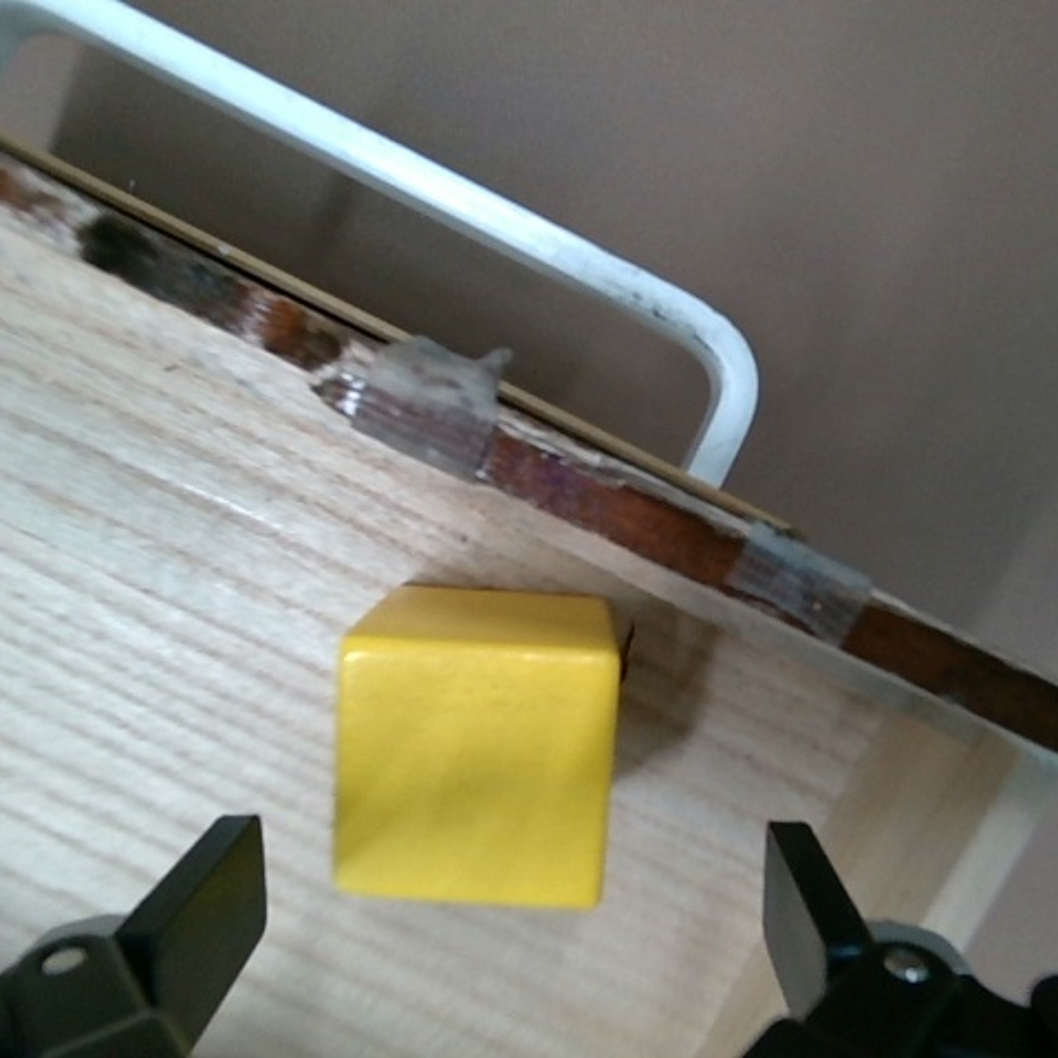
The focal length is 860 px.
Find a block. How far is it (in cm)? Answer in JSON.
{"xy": [477, 695], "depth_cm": 15.0}
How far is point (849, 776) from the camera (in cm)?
20.2
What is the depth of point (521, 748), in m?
0.15
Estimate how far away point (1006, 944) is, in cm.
33.1
